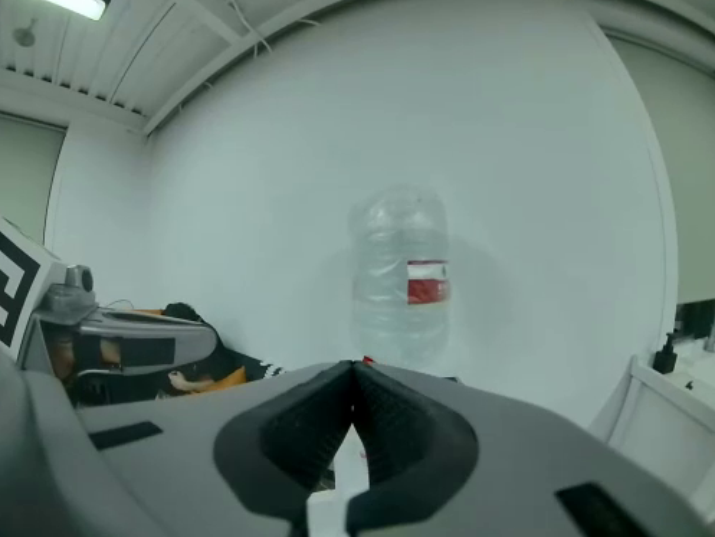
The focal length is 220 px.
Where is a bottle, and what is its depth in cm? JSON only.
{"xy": [402, 271], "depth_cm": 48.1}
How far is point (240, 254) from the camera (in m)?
1.09
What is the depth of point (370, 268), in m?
0.52
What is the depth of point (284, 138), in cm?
102.3
